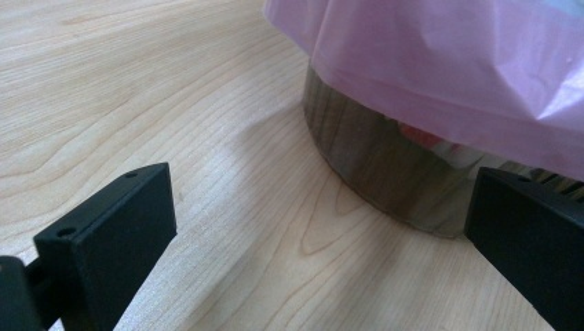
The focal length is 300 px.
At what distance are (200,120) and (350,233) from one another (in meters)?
0.10

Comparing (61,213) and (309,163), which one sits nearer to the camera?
(61,213)

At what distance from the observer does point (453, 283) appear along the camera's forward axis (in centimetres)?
13.4

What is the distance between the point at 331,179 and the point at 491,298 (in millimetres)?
90

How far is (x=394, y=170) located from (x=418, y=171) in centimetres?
1.0

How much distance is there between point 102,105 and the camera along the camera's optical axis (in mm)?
163

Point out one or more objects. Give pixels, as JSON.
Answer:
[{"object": "draped bag", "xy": [441, 62]}]

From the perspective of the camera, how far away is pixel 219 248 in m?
0.13

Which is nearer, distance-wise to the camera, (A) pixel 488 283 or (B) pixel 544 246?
(B) pixel 544 246

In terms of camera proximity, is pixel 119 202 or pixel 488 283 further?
pixel 488 283

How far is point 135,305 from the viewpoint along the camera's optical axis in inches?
4.27

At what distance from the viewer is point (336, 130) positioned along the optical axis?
150 mm

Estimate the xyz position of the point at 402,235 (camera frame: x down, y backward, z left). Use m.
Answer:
(0.034, -0.145, -0.055)

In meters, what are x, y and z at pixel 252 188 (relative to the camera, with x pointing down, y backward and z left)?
(0.011, -0.147, 0.019)

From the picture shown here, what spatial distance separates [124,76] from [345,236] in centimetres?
15.9

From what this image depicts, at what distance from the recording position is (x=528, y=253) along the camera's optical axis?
7.2 cm

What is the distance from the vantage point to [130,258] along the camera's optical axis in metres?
0.07

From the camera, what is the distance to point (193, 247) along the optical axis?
125 millimetres
